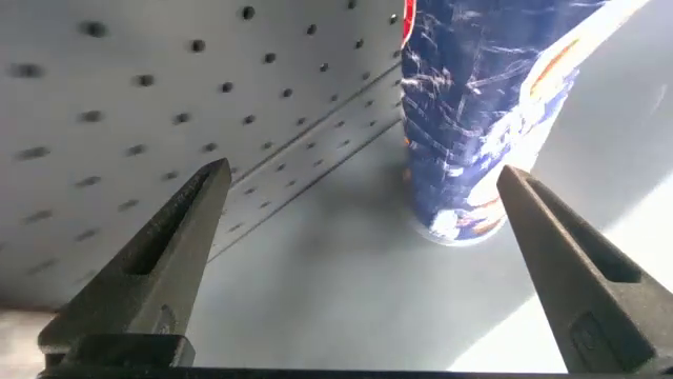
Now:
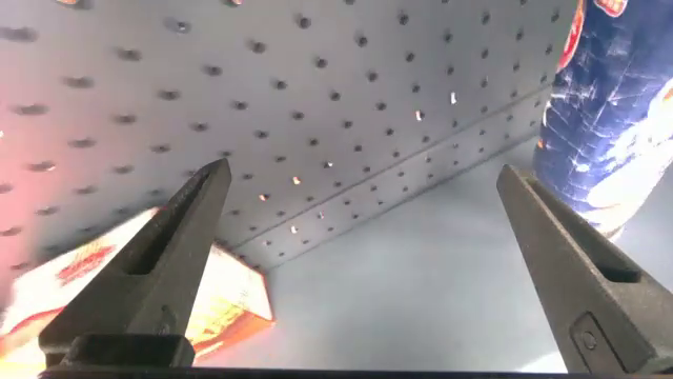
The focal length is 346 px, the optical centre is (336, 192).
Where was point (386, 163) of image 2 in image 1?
[257, 159]
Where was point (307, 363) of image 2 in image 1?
out of view
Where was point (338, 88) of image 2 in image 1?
[144, 69]
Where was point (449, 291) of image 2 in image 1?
[358, 297]
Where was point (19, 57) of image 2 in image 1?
out of view
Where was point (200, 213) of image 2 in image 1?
on the gripper
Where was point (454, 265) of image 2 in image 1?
[360, 265]
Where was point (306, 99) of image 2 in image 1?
[93, 90]
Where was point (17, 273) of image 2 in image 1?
out of view
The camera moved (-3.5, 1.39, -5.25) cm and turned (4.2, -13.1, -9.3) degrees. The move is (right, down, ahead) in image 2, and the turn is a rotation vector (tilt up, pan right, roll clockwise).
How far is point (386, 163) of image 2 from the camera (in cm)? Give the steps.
Same point in image 1: (257, 159)
Lens distortion: small
With the camera's turn undone = (257, 159) rotated by (-4.2, 13.1, 9.3) degrees = (341, 179)
Parallax in x = 341 - 386 = -45 px
Pixels from centre = 341 - 336 = 5 px
Depth = (focal length * move right - pixels from centre * move ahead) / parallax = (346 * (-3.5) - 5 * (-5.25)) / (-45) = (-1211 - (-26.25)) / (-45) = -1184.75 / (-45) = 26.3 cm
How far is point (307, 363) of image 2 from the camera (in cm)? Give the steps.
Same point in image 1: out of view, so can't triangulate
Depth ~ 26.3 cm
